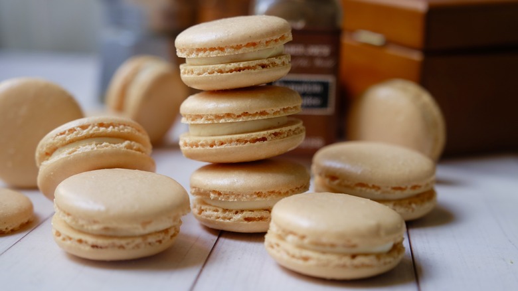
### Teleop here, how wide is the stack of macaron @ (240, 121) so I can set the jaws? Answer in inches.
Just about 1.7 in.

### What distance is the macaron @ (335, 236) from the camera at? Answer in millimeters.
The macaron @ (335, 236) sits about 290 mm away.

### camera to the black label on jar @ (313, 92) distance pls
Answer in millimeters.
428 mm.

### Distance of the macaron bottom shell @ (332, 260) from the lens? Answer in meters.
The depth is 0.291 m.

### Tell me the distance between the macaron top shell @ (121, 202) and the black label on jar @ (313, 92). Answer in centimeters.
About 15.3 cm apart.

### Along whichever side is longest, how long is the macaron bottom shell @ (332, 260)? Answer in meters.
Roughly 0.041 m at its longest.

